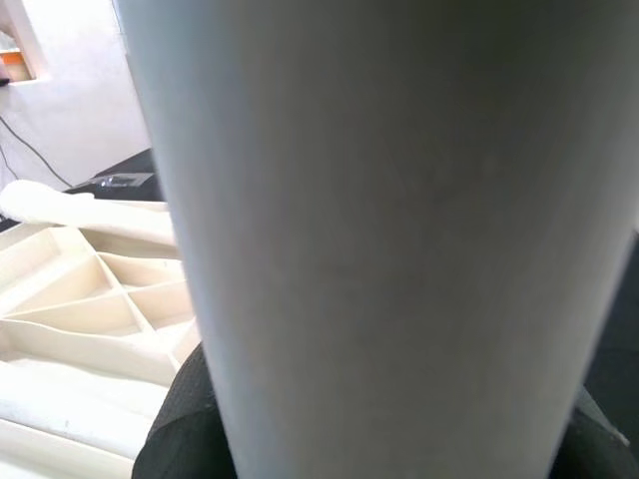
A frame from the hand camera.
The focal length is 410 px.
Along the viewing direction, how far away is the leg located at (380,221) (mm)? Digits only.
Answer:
45
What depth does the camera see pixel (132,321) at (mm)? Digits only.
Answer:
271
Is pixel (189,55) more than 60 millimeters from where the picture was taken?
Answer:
no
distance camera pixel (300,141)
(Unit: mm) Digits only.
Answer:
43
